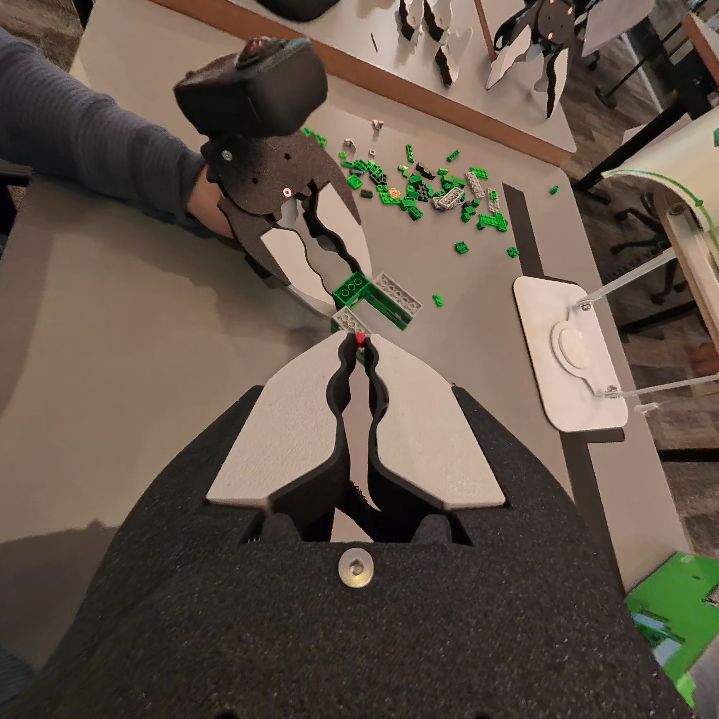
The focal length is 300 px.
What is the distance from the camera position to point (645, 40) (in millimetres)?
3472

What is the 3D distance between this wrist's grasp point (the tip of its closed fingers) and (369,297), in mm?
149

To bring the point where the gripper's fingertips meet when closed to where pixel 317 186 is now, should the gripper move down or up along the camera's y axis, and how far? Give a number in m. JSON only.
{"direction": "up", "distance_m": 0.123}

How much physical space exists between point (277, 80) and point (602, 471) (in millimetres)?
513

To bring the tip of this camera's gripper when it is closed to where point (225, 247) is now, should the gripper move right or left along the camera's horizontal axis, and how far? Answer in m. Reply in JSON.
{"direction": "left", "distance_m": 0.134}

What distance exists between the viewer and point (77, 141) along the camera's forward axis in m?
0.22

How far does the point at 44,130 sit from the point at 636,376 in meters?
2.23

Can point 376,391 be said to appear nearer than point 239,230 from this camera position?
Yes

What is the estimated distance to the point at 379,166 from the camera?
41.7cm

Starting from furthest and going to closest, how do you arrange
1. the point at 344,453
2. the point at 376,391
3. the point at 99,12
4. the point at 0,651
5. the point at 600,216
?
1. the point at 600,216
2. the point at 99,12
3. the point at 0,651
4. the point at 376,391
5. the point at 344,453

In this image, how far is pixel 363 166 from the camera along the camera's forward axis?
0.40 meters

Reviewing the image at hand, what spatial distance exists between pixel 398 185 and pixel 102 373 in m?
0.40

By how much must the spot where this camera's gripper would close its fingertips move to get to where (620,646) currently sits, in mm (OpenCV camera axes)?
(39, 52, -99)

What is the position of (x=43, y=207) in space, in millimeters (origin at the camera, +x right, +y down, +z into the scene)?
(-265, -128, 253)

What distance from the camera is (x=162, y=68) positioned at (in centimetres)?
33.8

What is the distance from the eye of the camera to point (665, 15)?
3356 mm

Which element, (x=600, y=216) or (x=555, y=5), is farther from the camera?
(x=600, y=216)

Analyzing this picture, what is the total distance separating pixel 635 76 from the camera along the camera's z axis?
10.646 feet

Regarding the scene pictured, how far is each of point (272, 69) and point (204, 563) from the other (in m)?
0.18

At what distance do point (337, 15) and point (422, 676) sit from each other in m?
0.67

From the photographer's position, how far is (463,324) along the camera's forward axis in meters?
0.38

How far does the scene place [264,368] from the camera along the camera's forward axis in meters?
0.28

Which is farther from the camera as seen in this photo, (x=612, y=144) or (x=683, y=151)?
(x=612, y=144)

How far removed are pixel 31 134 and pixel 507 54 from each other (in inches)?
25.81

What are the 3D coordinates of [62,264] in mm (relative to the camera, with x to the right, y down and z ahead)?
(-243, -78, 247)

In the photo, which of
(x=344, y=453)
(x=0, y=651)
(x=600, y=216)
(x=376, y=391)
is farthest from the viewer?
(x=600, y=216)

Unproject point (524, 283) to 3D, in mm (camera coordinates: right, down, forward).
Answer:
(244, -113, 447)
